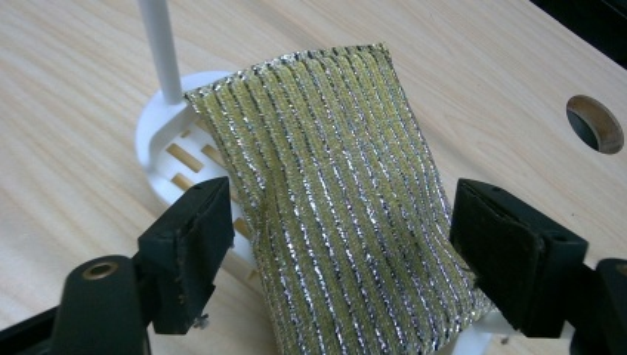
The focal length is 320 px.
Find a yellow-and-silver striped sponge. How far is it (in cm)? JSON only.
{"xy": [340, 200], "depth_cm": 11.5}
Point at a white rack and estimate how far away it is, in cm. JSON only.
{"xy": [158, 136], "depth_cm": 12.5}
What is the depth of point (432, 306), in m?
0.111
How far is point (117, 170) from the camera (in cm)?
14.1
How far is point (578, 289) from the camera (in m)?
0.063
